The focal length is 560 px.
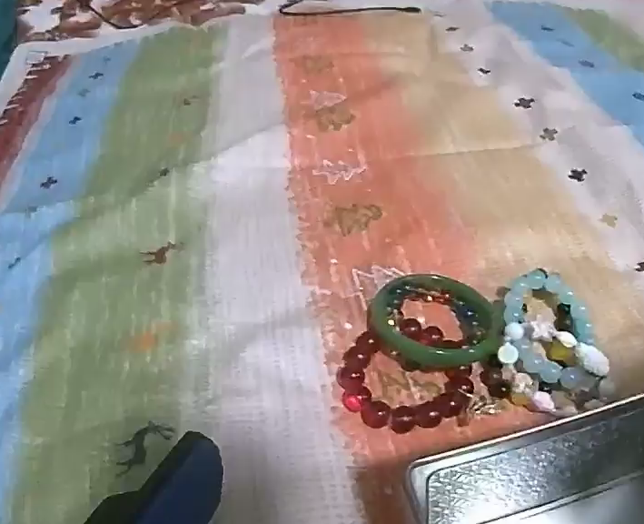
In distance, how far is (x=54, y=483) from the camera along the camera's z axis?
250mm

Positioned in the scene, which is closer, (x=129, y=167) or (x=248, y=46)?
(x=129, y=167)

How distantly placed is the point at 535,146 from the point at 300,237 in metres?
0.226

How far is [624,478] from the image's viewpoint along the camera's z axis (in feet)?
0.716

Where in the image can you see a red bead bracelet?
[409,389]

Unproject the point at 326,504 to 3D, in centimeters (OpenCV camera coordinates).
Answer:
(-0.2, 10.9, 23.8)

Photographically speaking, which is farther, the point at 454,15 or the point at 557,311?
the point at 454,15

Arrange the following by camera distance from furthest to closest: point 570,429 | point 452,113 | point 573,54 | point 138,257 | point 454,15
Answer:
point 454,15, point 573,54, point 452,113, point 138,257, point 570,429

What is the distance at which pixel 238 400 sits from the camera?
284 mm

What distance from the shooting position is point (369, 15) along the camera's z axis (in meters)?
0.706

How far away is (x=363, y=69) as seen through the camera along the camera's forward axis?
58.0 cm

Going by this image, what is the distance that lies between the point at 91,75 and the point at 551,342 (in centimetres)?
61.7

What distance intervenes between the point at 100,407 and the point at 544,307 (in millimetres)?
267

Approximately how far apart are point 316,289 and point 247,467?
0.414 ft

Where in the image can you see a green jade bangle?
[431, 321]

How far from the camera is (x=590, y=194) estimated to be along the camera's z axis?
404mm

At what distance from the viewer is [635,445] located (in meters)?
0.205

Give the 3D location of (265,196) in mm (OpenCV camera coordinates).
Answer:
(-44, -50, 426)

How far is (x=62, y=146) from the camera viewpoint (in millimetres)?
520
